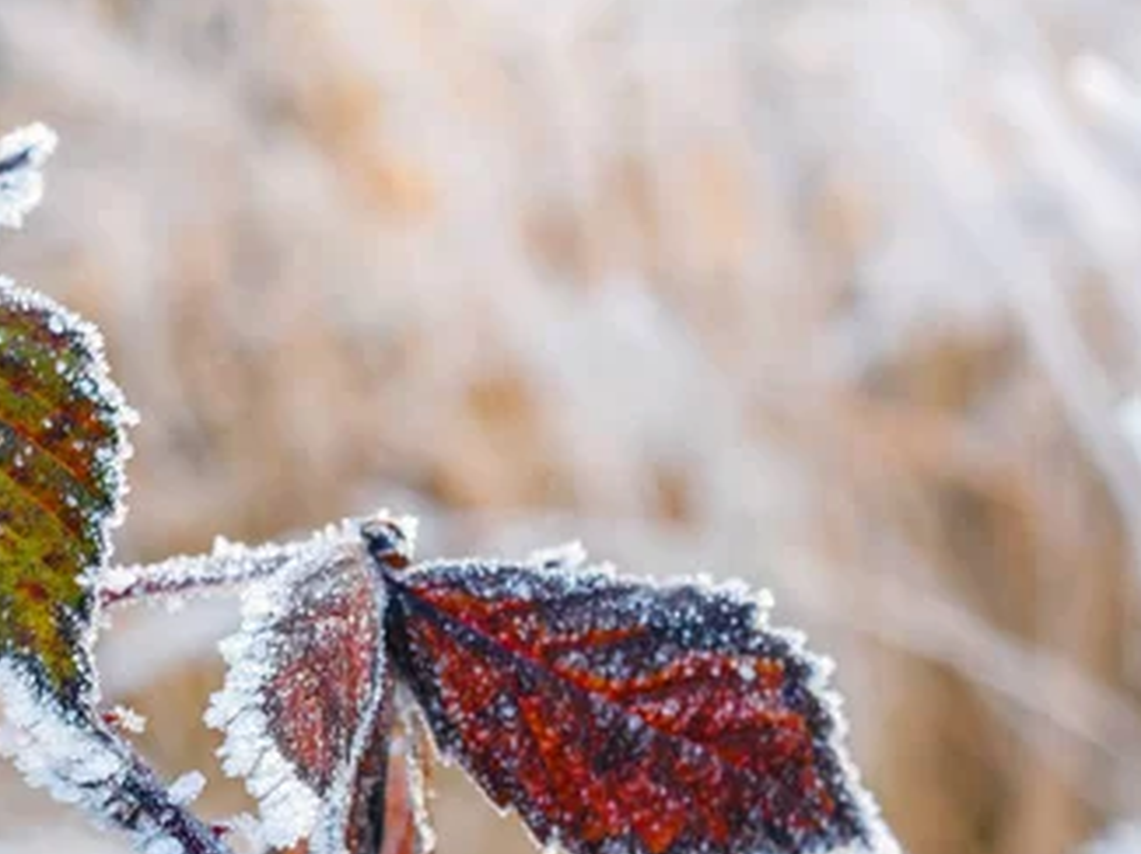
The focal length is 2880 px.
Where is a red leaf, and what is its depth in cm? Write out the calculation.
Position in the image: (635, 719)
Opposite edges: (390, 607), (894, 845)
Size in pixels = sqrt((894 - 390)^2 + (845 - 607)^2) = 557 px
True size ≈ 4.2 cm
Distance from the camera = focal length * true size / size in pixels = 2880 * 4.2 / 557 = 21.7 cm
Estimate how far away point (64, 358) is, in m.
0.210
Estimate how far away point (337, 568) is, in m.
0.215
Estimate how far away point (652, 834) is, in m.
0.217
